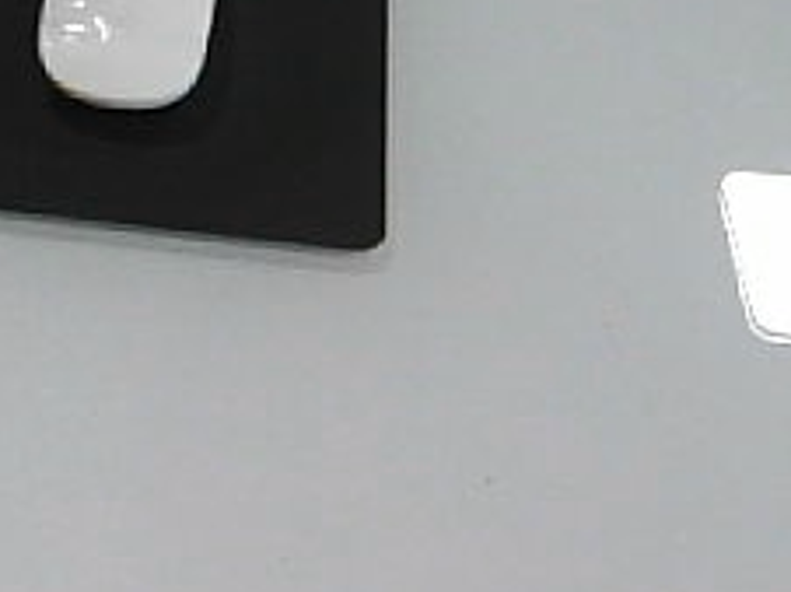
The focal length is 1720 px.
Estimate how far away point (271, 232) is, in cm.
55.4
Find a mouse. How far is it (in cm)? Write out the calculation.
Location: (124, 29)
Opposite edges: (42, 0), (212, 24)
Size in the image = sqrt((212 - 42)^2 + (24 - 0)^2) = 172 px
Physical size ≈ 5.9 cm
Distance from the camera = focal length * physical size / size in the image = 1720 * 5.9 / 172 = 59.0 cm
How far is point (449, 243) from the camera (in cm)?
56.5
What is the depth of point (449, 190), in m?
0.583
